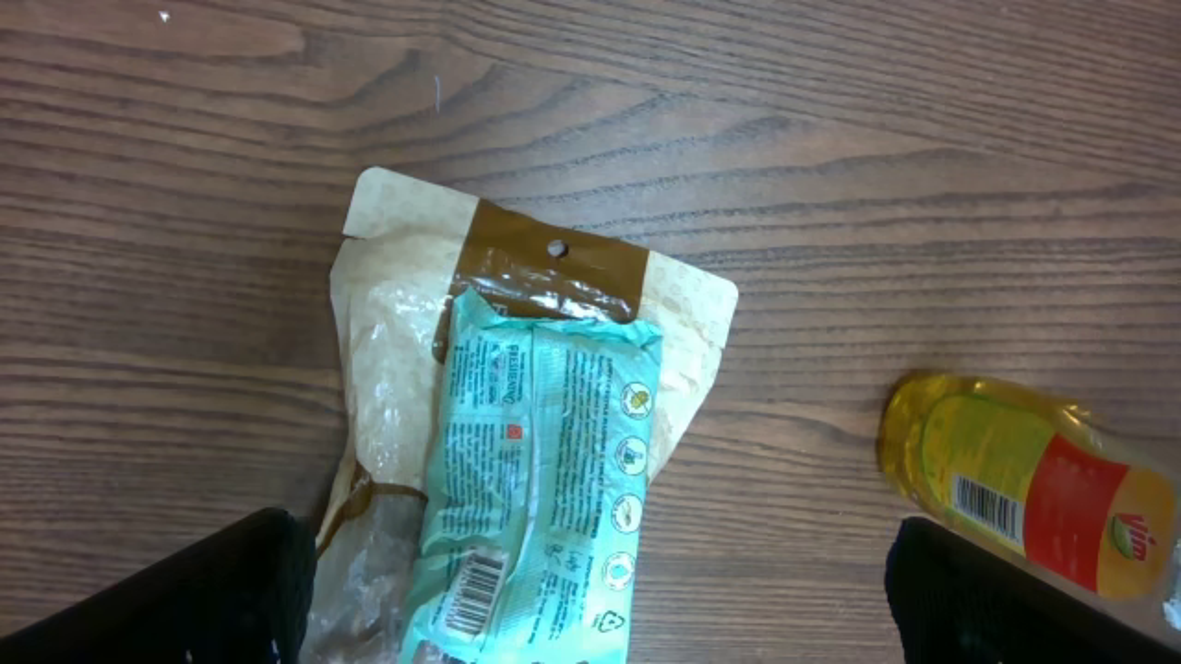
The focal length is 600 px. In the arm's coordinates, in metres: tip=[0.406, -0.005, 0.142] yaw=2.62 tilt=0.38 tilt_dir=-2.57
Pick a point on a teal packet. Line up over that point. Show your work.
Teal packet: at (519, 598)
Going straight down, the gripper lands at: (532, 396)
Offset right in the image: about -0.005 m
Offset up in the image: about -0.066 m
Image right, in the arm's axes = (cos(yaw), sin(yaw)) = (cos(2.62), sin(2.62)) = (-0.867, 0.498)
Image up, in the arm's axes = (-sin(yaw), cos(yaw)) = (-0.498, -0.867)
Move = offset right * image right + offset up * image up = -0.005 * (-0.867, 0.498) + (-0.066) * (-0.498, -0.867) = (0.037, 0.055) m
Target = tip + move = (0.406, -0.005) + (0.037, 0.055) = (0.443, 0.050) m
Distance to move = sqrt(0.037^2 + 0.055^2) = 0.066 m
Lined up before the move (within 0.02 m)? 0.066 >= 0.02, so no
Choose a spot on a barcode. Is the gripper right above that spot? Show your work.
Barcode: at (993, 509)
Going straight down, the gripper lands at: (532, 396)
Offset right in the image: about 0.171 m
Offset up in the image: about -0.047 m
Image right, in the arm's axes = (cos(yaw), sin(yaw)) = (cos(2.62), sin(2.62)) = (-0.867, 0.498)
Image up, in the arm's axes = (-sin(yaw), cos(yaw)) = (-0.498, -0.867)
Move = offset right * image right + offset up * image up = 0.171 * (-0.867, 0.498) + (-0.047) * (-0.498, -0.867) = (-0.125, 0.126) m
Target = tip + move = (0.406, -0.005) + (-0.125, 0.126) = (0.281, 0.121) m
Distance to move = sqrt((-0.125)^2 + 0.126^2) = 0.177 m
Lined up (within 0.02 m)? 0.177 >= 0.02, so no
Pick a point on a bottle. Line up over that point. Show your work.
Bottle: at (993, 454)
Going straight down, the gripper lands at: (532, 396)
Offset right in the image: about 0.172 m
Offset up in the image: about -0.027 m
Image right, in the arm's axes = (cos(yaw), sin(yaw)) = (cos(2.62), sin(2.62)) = (-0.867, 0.498)
Image up, in the arm's axes = (-sin(yaw), cos(yaw)) = (-0.498, -0.867)
Move = offset right * image right + offset up * image up = 0.172 * (-0.867, 0.498) + (-0.027) * (-0.498, -0.867) = (-0.136, 0.109) m
Target = tip + move = (0.406, -0.005) + (-0.136, 0.109) = (0.270, 0.104) m
Distance to move = sqrt((-0.136)^2 + 0.109^2) = 0.174 m
Lined up before the move (within 0.02 m)? 0.174 >= 0.02, so no
